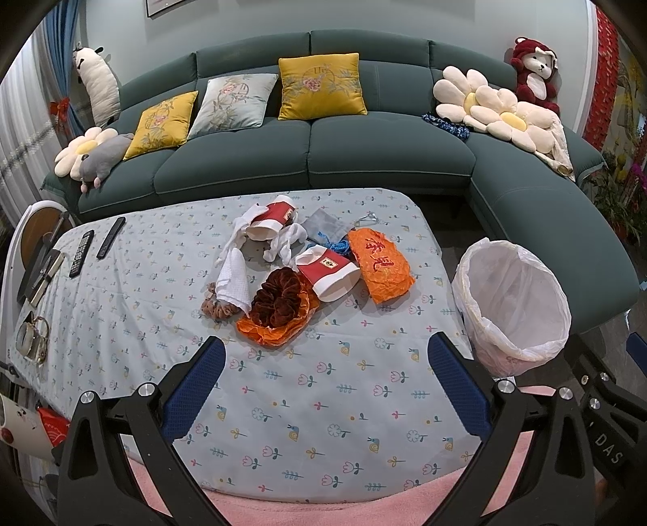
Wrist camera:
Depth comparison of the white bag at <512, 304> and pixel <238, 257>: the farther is the white bag at <512, 304>.
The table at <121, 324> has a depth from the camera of 34.4 cm.
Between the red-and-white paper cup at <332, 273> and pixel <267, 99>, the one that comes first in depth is the red-and-white paper cup at <332, 273>.
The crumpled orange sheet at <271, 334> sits 32.2 cm from the camera.
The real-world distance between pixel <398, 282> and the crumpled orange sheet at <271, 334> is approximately 19.4 cm.
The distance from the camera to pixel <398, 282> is 35.4 cm.
